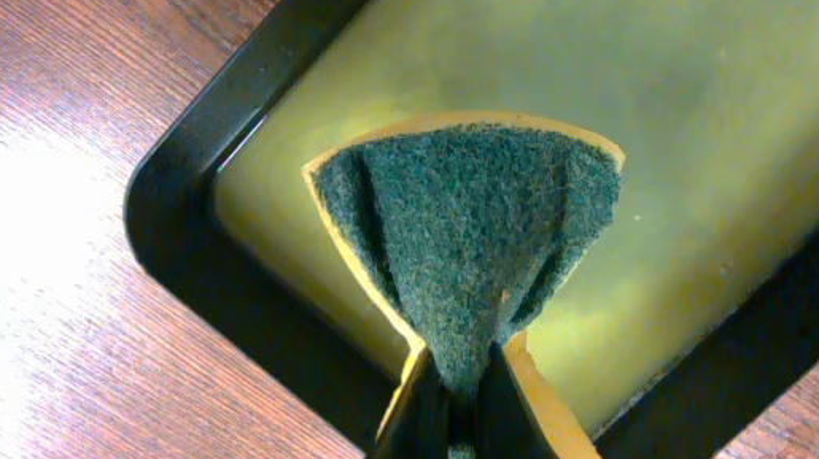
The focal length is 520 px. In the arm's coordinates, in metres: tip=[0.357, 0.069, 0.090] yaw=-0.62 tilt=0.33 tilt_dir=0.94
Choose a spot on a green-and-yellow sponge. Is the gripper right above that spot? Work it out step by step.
Green-and-yellow sponge: pixel (466, 223)
Spot straight below the gripper: (463, 247)
Offset right in the image ~ 0.000 m
Offset up in the image ~ 0.029 m
Image right, in the arm's axes = (cos(yaw), sin(yaw)) = (cos(-0.62), sin(-0.62)) = (0.814, -0.581)
Image up, in the arm's axes = (-sin(yaw), cos(yaw)) = (0.581, 0.814)
Move = offset right * image right + offset up * image up = 0.000 * (0.814, -0.581) + 0.029 * (0.581, 0.814) = (0.017, 0.024) m
Target = tip + move = (0.357, 0.069) + (0.017, 0.024) = (0.374, 0.093) m
Distance to move = sqrt(0.017**2 + 0.024**2) = 0.029 m
Lined up (within 0.02 m)? 0.029 >= 0.02, so no
